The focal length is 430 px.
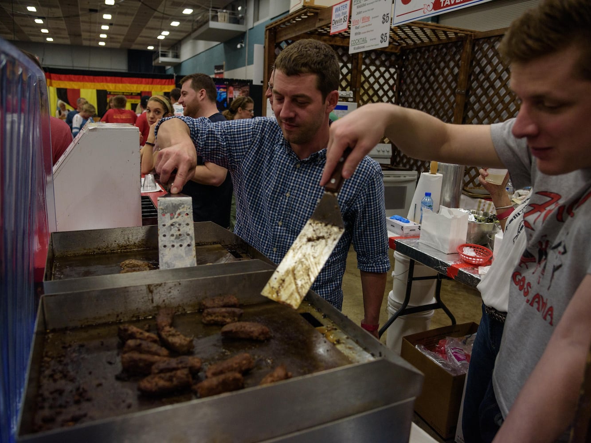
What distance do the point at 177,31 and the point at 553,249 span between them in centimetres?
1790

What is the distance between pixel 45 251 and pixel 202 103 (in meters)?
2.83

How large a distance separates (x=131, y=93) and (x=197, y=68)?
214 inches

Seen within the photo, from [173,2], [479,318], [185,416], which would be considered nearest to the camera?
[185,416]

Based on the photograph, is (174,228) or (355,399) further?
(174,228)

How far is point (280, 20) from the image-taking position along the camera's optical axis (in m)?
5.25

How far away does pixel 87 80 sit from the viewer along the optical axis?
1174cm

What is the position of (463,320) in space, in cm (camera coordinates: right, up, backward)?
(154, -91, -390)

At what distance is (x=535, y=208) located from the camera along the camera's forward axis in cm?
95

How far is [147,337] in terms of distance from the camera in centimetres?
101

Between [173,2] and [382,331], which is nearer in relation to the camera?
[382,331]

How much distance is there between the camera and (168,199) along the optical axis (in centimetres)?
136

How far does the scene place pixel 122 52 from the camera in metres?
21.7

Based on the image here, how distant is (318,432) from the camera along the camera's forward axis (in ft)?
2.49

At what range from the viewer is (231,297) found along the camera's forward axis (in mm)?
1198

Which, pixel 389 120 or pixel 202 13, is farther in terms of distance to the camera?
pixel 202 13

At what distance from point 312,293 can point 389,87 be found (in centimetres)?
582

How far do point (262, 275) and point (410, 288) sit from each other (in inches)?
73.7

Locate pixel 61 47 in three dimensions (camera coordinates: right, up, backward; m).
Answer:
(-11.33, 8.42, -20.85)

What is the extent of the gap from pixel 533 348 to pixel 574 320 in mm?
258

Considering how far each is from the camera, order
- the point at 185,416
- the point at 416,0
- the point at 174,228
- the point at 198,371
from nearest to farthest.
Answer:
the point at 185,416, the point at 198,371, the point at 174,228, the point at 416,0

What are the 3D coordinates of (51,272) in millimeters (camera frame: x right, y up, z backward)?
(-787, -164, -1387)

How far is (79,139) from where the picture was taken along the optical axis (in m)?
2.02
